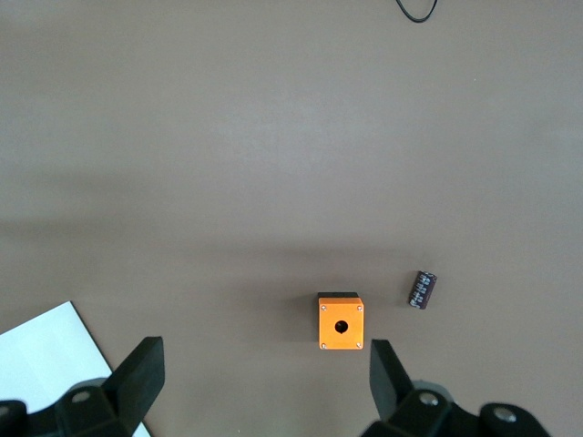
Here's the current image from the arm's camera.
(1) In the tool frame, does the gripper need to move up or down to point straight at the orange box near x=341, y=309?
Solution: down
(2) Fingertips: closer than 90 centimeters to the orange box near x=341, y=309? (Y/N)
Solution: Y
